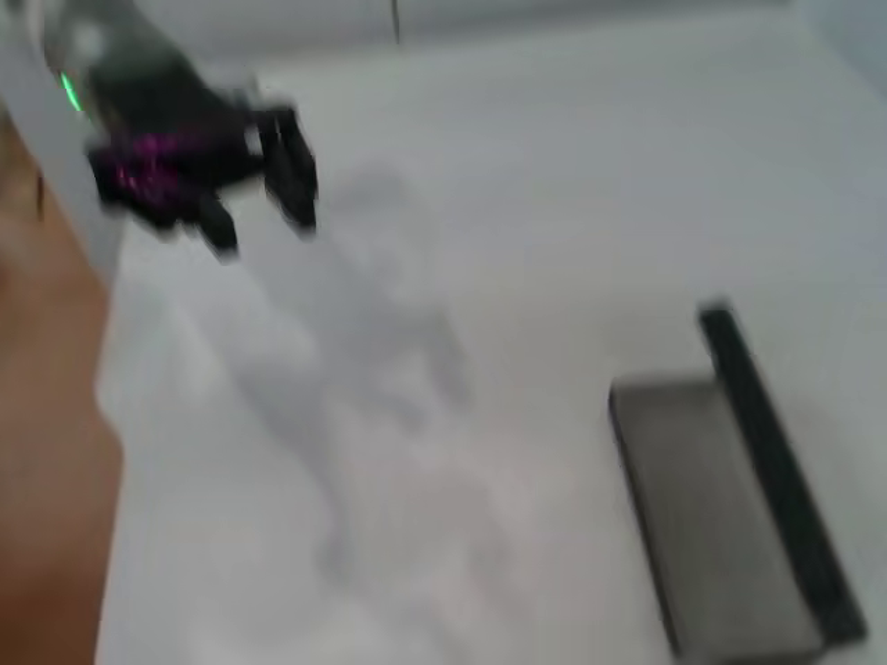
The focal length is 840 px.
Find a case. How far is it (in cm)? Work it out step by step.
Location: (735, 514)
Edges: (641, 533), (797, 467)
Apparent span = √((797 - 641)² + (533 - 467)²) = 169 px
Physical span ≈ 8.5 cm
Depth = focal length · physical span / apparent span = 840 · 8.5 / 169 = 42.2 cm
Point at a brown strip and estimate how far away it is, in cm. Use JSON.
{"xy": [42, 459], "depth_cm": 128.5}
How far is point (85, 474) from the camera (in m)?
1.261
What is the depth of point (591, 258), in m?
0.564
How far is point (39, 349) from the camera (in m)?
1.453
